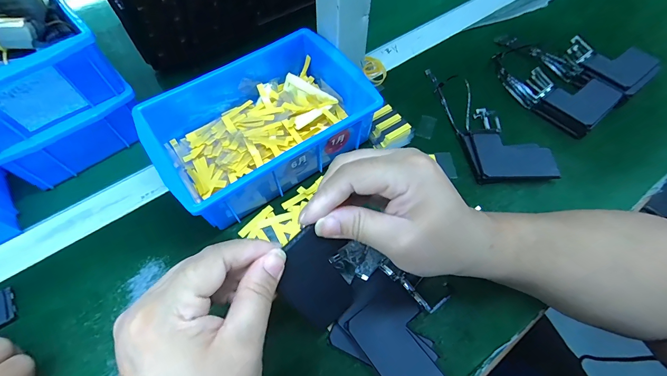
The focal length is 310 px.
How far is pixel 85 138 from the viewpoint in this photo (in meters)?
0.307

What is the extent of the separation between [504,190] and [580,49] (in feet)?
0.794

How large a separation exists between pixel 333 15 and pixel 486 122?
0.204 meters

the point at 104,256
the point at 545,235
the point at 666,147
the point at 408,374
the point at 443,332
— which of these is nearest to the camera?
the point at 545,235

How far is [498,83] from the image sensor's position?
15.09 inches

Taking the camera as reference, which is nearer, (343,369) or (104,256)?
(343,369)

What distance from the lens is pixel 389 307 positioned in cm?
24.8

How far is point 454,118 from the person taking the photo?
359mm

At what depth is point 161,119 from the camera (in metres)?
0.317

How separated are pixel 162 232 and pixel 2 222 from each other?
135 mm

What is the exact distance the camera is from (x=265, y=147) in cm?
30.5

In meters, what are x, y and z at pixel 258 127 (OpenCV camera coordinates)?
(-0.076, -0.062, 0.314)

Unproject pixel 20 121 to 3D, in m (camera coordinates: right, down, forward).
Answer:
(-0.262, -0.056, 0.261)

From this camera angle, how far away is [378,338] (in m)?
0.236

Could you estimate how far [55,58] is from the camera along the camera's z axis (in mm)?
248

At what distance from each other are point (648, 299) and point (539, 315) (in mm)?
69

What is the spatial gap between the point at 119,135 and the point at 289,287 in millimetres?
264

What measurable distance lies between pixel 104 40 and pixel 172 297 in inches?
15.87

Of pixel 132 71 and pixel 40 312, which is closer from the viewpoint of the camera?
pixel 40 312

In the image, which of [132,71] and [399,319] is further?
[132,71]

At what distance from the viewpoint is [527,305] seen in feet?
0.848

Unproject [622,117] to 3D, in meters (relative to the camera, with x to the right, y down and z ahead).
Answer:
(0.337, -0.082, 0.362)

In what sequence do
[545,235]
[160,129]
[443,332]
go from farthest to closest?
[160,129] > [443,332] > [545,235]
